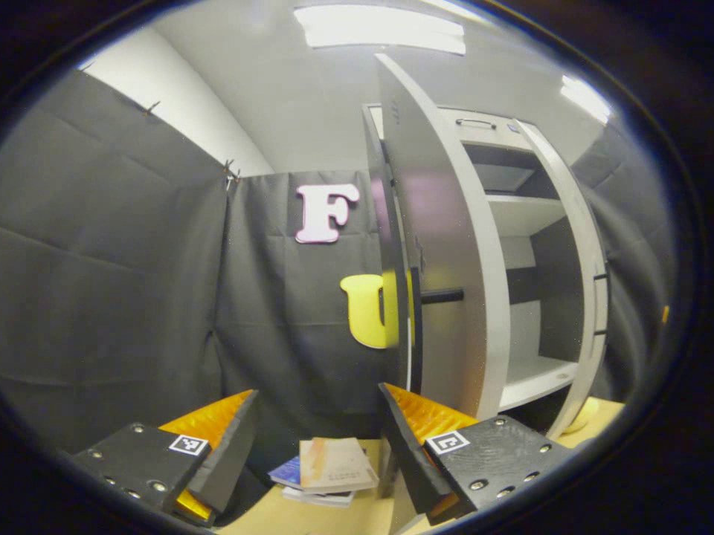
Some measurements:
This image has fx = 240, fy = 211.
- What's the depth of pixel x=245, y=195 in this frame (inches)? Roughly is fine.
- 41 in
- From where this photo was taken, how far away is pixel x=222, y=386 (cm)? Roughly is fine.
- 73 cm
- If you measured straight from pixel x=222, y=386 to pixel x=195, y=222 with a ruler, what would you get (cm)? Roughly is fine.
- 79 cm
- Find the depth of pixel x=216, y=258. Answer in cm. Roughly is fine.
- 90 cm
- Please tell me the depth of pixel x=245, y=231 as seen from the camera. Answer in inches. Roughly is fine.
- 38 in
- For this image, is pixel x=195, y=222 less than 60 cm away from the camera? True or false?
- false
